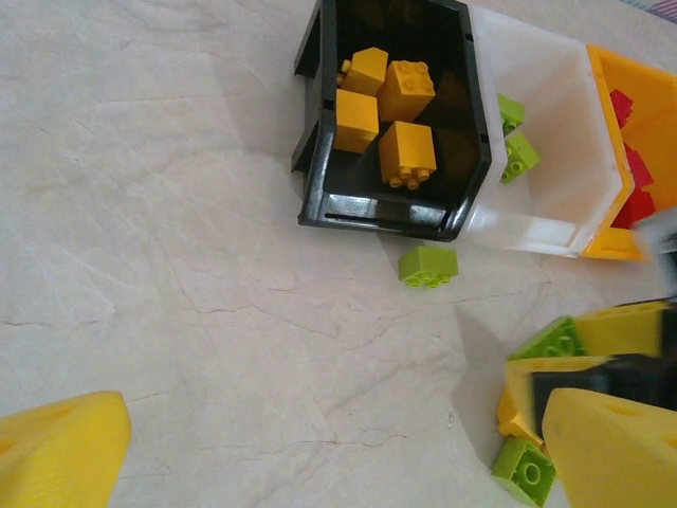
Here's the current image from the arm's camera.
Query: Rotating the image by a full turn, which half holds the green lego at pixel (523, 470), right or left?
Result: Right.
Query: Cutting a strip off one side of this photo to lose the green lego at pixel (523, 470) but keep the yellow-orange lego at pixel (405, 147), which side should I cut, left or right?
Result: Right.
